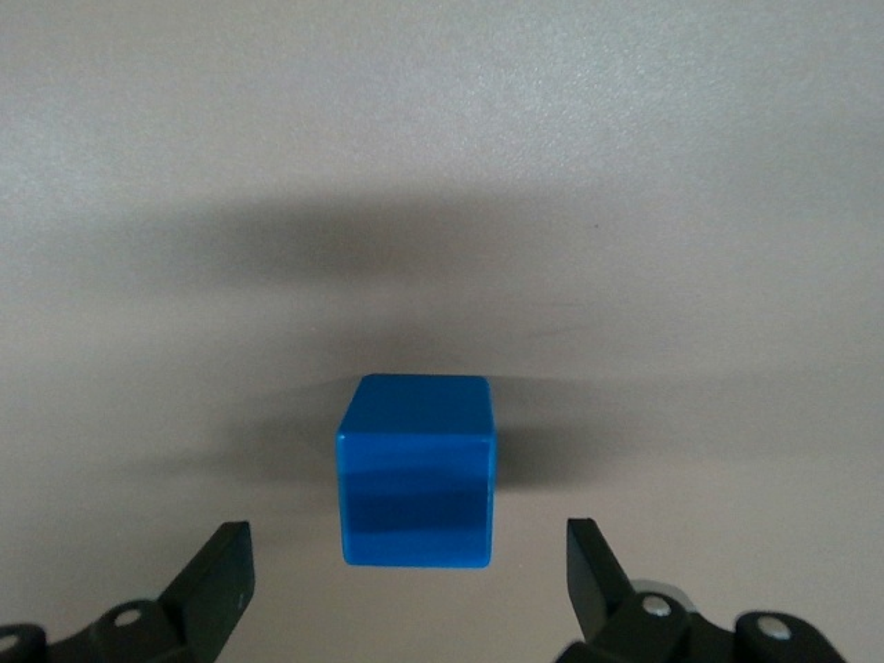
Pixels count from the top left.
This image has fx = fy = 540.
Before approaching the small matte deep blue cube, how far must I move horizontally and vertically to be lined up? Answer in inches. 0.1 inches to the right, 1.1 inches up
